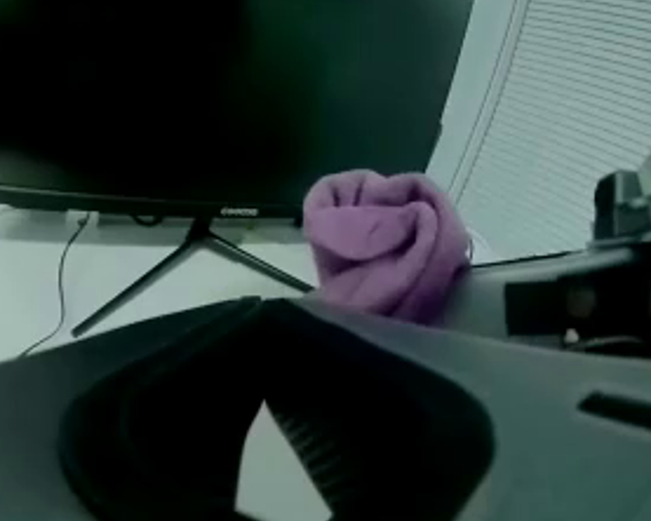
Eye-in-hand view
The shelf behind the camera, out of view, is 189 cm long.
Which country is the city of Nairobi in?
Kenya
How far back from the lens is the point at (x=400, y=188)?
I'd estimate 14.5 cm.
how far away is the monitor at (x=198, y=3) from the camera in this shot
Estimated at 23.2 cm.
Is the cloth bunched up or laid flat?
Bunched up
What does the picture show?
A bunched purple cloth sits in front of a dark monitor on a white surface, with dark gripper parts in the foreground.
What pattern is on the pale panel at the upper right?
It has thin, closely spaced, roughly horizontal lines.
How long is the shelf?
189 cm
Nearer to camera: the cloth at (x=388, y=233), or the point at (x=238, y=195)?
Going with the cloth at (x=388, y=233).
